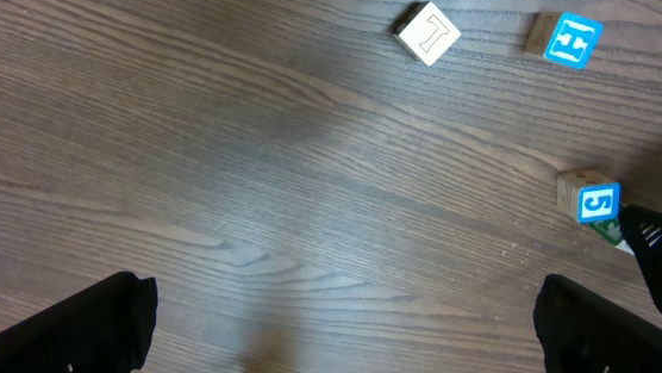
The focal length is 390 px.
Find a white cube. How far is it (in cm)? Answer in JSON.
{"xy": [428, 33], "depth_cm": 25.3}
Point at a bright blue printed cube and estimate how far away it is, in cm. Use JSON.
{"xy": [564, 33], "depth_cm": 25.2}
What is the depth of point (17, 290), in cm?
36.3
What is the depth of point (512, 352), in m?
0.384
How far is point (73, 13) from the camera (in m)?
0.278
